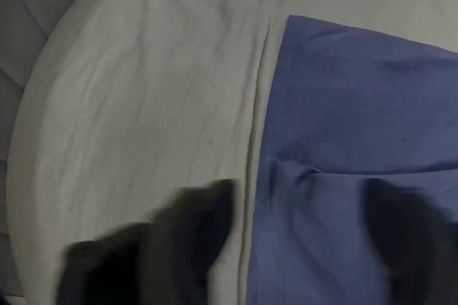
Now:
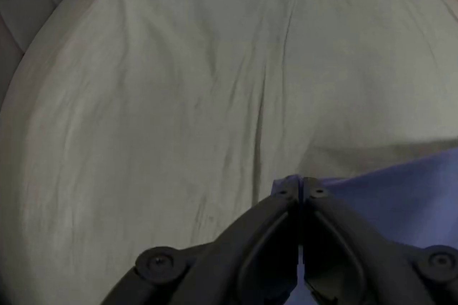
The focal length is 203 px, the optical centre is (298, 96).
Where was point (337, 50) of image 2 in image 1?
[341, 1]
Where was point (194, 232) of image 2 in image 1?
[193, 157]
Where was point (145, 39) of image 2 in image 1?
[164, 2]
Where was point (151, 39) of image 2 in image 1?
[169, 2]
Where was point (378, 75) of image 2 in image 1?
[383, 22]
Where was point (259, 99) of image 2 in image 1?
[265, 38]
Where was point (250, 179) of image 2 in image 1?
[251, 105]
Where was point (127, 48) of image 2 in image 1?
[147, 11]
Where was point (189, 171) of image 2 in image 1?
[196, 99]
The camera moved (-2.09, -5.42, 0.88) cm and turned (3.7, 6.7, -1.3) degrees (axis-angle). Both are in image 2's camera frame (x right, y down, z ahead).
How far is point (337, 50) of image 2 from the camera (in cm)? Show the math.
Match in image 1: (341, 1)
Lens distortion: too large to triangulate
Depth ≈ 26.7 cm
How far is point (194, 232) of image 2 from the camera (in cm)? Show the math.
Match in image 1: (193, 157)
Lens distortion: too large to triangulate
Depth ≈ 12.9 cm
